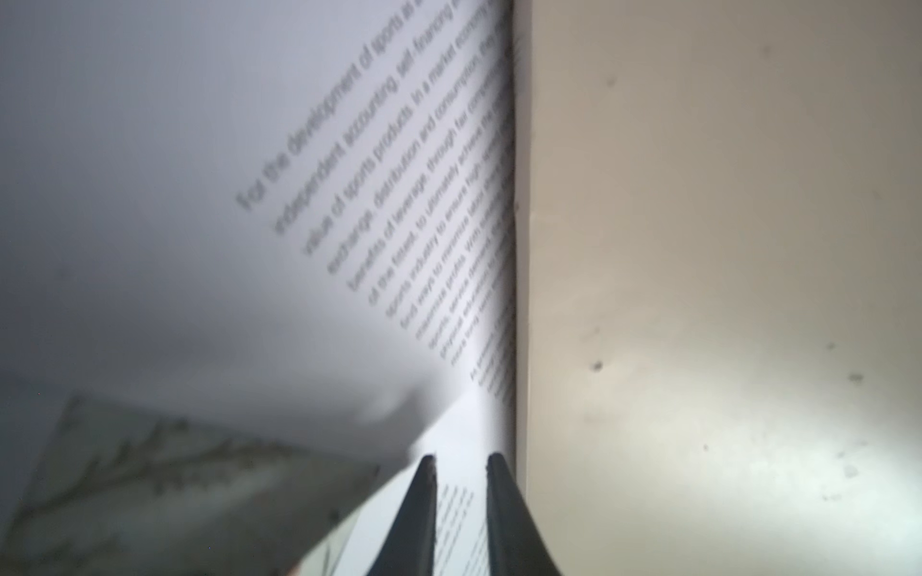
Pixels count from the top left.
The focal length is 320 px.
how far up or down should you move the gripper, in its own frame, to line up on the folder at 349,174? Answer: 7.7 cm up
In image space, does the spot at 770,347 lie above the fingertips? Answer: yes
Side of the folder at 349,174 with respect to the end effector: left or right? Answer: left
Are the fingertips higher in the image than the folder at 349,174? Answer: no
